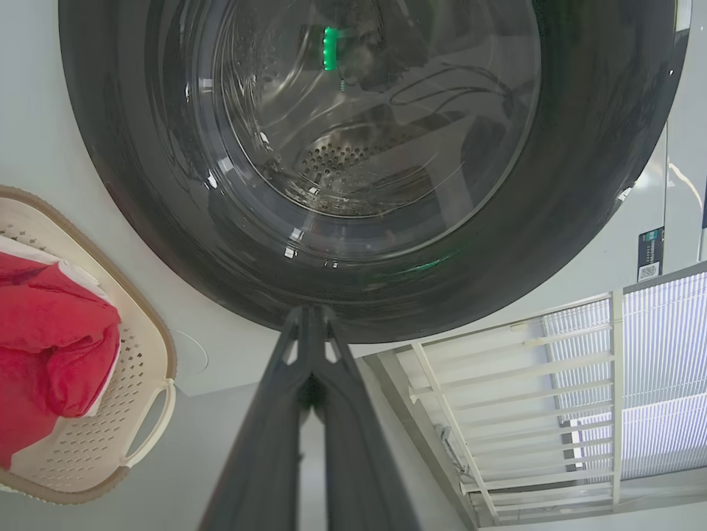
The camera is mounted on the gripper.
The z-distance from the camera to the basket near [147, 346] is 0.45 m.
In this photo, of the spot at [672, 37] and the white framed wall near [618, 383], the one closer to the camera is the spot at [672, 37].
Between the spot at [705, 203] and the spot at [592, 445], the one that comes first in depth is the spot at [705, 203].
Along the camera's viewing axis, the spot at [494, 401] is 1.97 m out.
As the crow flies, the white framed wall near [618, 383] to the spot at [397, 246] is 1.89 m.
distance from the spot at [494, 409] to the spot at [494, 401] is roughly 0.07 m
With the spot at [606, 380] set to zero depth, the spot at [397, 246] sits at -1.41 m.
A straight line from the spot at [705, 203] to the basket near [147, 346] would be 0.66 m long.
